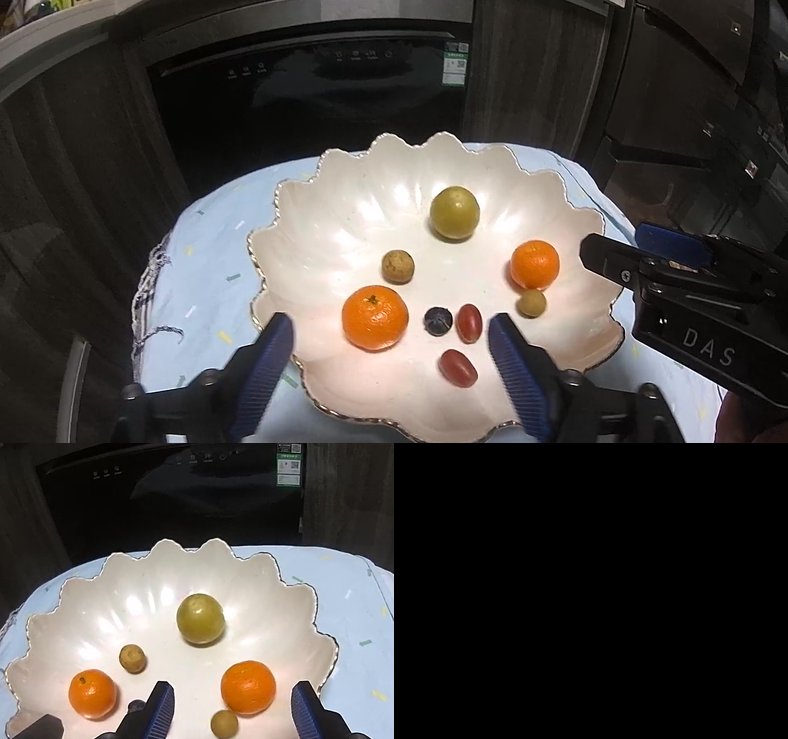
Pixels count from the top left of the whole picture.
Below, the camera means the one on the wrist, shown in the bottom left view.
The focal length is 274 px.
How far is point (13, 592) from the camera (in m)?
0.482
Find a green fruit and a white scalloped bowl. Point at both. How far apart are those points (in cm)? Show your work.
Green fruit: pixel (201, 619), depth ~ 24.9 cm
White scalloped bowl: pixel (95, 609), depth ~ 27.9 cm
Gap across the image ~ 12.4 cm
Depth gap = 27.9 - 24.9 = 3.0 cm
Straight-line distance = sqrt(gap across the image**2 + depth gap**2) = sqrt(12.4**2 + 3.0**2) = 12.8 cm
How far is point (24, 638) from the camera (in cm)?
29.5
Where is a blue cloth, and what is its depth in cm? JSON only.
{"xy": [375, 662], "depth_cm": 24.1}
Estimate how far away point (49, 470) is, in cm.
45.2
